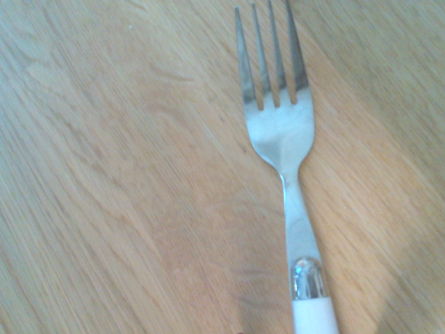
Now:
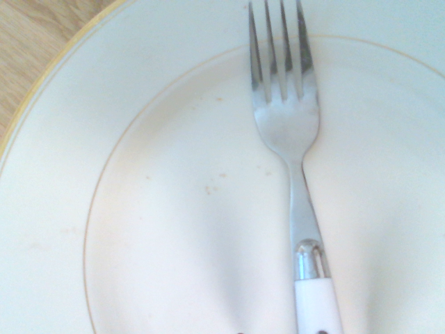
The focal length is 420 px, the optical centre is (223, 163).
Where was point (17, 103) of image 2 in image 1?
out of view
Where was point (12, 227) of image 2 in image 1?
out of view
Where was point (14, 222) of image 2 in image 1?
out of view
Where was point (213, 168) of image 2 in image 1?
out of view
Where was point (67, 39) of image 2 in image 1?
out of view
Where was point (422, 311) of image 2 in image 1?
out of view
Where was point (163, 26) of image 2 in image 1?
out of view
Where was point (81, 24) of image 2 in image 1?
out of view
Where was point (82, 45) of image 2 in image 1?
out of view
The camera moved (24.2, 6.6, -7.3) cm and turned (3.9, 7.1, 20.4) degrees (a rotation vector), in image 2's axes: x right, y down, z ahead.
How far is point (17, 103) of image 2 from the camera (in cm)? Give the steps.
In image 1: out of view, so can't triangulate
Depth by eye ≈ 21.3 cm
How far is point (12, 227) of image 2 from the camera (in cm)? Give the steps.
In image 1: out of view, so can't triangulate
Depth by eye ≈ 17.3 cm
